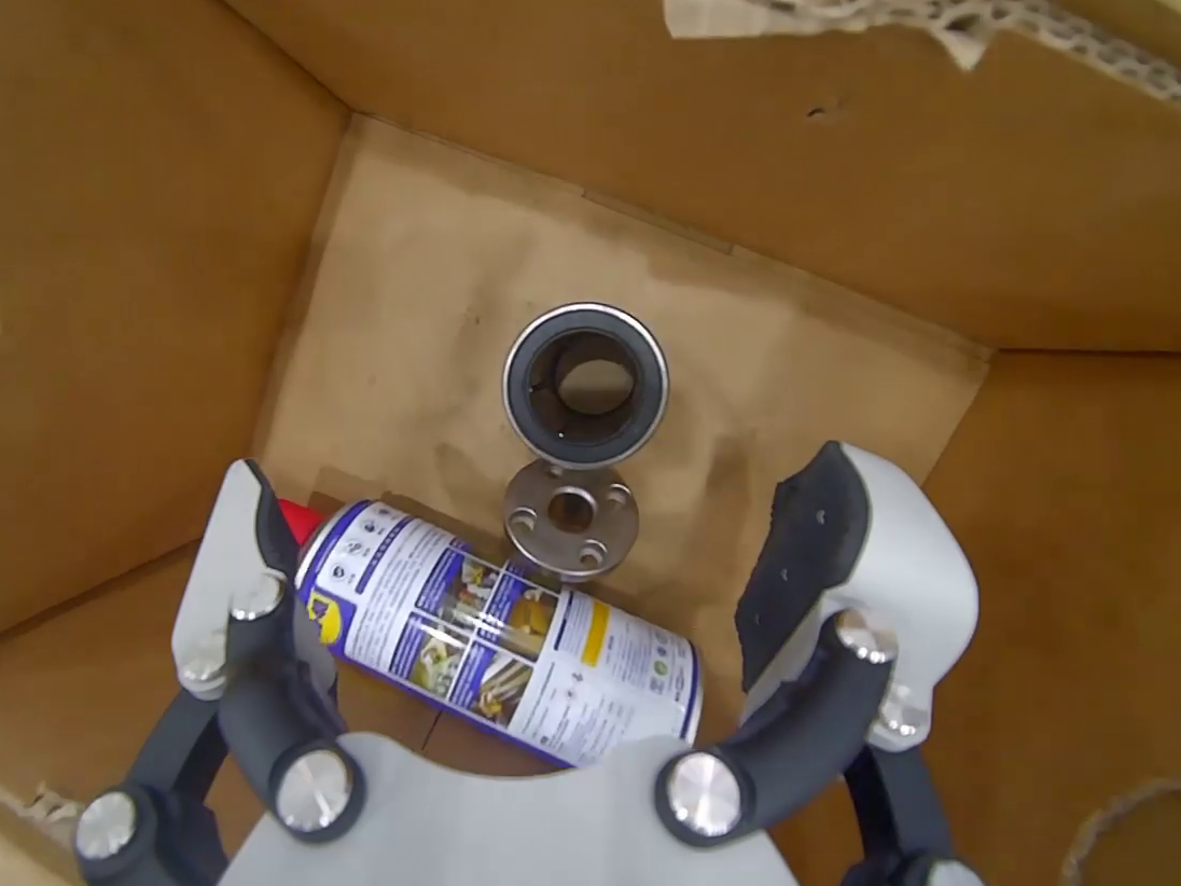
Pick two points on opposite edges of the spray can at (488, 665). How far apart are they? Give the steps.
True size: about 5.7 cm
Endpoints: (465, 718), (530, 575)
Size in pixels = sqrt((530 - 465)^2 + (718 - 575)^2) = 157 px
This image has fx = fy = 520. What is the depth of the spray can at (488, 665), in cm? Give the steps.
Distance = focal length * true size / size in pixels = 520 * 5.7 / 157 = 18.9 cm
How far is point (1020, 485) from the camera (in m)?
0.157
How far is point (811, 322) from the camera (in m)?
0.204
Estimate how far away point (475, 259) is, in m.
0.224
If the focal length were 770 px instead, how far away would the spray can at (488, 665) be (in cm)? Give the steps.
Distance = focal length * true size / size in pixels = 770 * 5.7 / 157 = 28.0 cm
